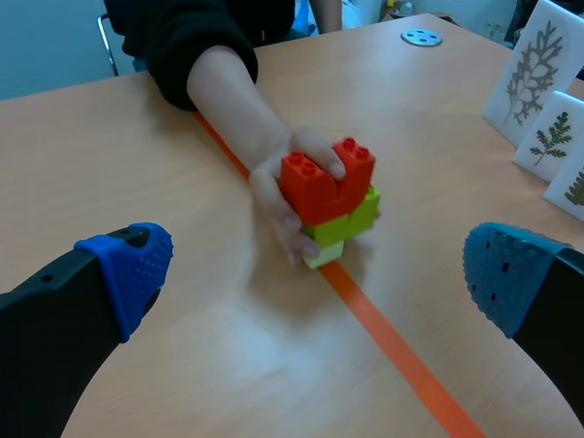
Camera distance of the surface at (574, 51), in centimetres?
40.1 cm, roughly.
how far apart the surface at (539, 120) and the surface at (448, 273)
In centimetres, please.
About 22.6 cm apart.
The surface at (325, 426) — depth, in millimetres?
It's roughly 246 mm from the lens.
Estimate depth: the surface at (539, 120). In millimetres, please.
It's 422 mm away.
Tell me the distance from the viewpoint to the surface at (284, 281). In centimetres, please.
Its depth is about 32.0 cm.
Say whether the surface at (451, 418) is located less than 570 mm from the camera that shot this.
Yes
